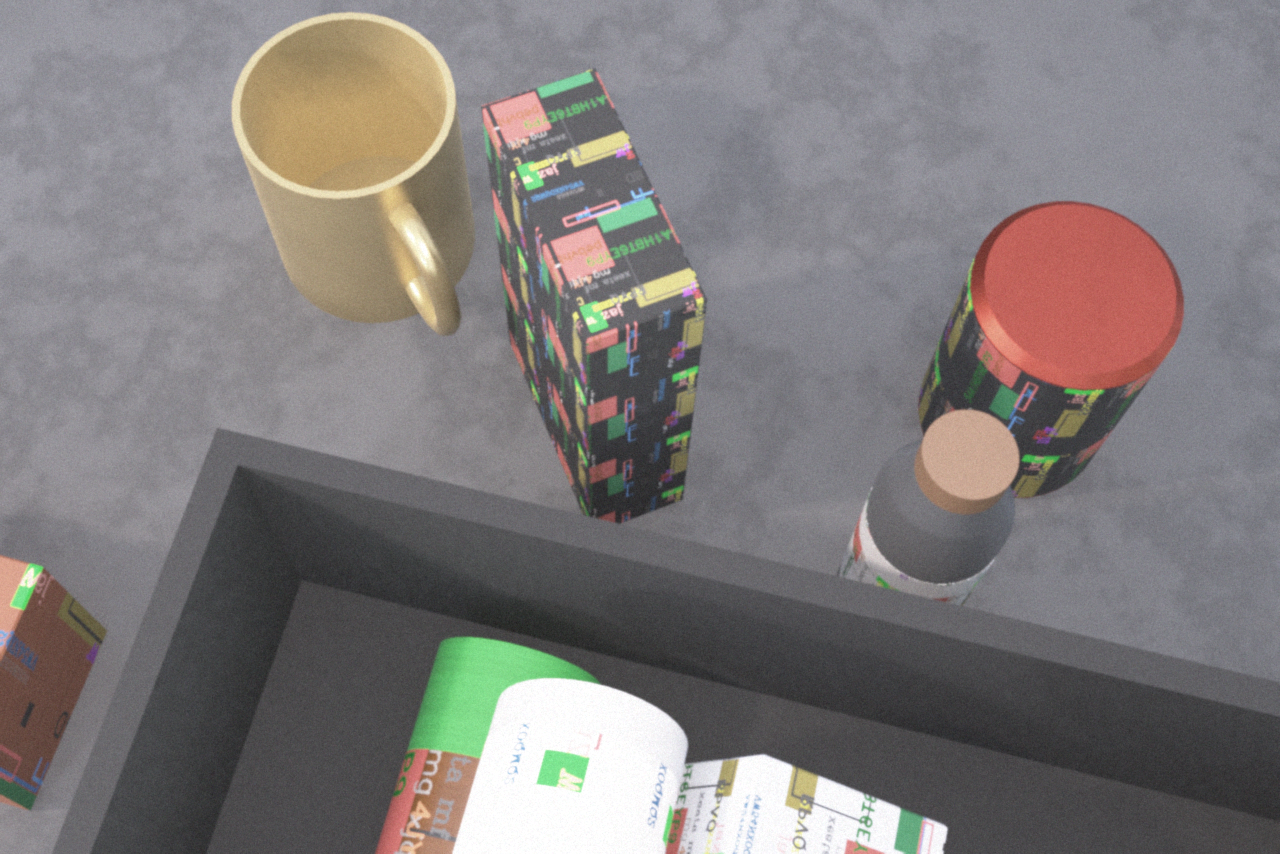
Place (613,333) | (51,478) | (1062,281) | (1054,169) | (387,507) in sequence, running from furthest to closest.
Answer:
1. (1054,169)
2. (51,478)
3. (1062,281)
4. (387,507)
5. (613,333)

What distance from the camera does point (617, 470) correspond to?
22.65 inches

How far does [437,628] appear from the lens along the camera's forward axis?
1.993 ft

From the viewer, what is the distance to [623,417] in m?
0.53

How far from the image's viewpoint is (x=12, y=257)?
67.1 cm

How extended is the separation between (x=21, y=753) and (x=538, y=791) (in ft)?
0.68

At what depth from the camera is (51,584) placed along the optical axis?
21.55 inches

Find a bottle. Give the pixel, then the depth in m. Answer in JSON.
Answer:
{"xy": [938, 510], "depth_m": 0.504}

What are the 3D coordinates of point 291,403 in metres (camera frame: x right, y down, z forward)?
(-0.141, -0.010, 0.647)

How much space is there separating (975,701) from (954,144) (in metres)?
0.27

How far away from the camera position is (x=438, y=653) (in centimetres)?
56.2

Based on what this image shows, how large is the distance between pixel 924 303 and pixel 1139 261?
129 millimetres

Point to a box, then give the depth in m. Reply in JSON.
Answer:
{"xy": [595, 295], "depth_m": 0.478}

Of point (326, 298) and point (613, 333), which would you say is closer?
point (613, 333)

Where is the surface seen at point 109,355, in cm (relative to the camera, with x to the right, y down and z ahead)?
(-21.7, -2.9, 65.4)

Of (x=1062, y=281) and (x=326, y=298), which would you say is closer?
(x=1062, y=281)

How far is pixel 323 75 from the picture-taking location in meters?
0.63

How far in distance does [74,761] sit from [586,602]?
0.20 metres

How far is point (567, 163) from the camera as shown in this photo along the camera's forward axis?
0.50 m
